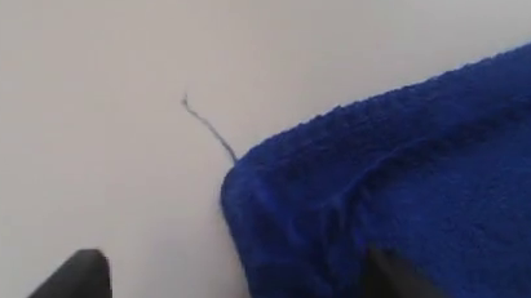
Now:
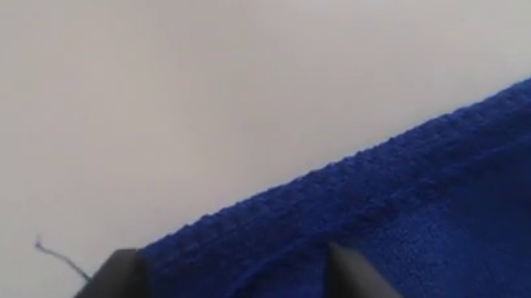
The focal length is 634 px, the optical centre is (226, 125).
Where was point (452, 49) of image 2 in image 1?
out of view
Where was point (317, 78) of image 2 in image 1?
out of view
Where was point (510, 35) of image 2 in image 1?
out of view
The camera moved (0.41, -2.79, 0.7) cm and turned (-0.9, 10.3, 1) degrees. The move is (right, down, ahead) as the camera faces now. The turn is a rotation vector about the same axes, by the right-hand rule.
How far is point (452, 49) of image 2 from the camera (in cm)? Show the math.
Match in image 1: out of view, so can't triangulate
Depth ≈ 18.4 cm
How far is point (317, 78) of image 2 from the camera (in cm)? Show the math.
Match in image 1: out of view, so can't triangulate
Depth ≈ 17.8 cm
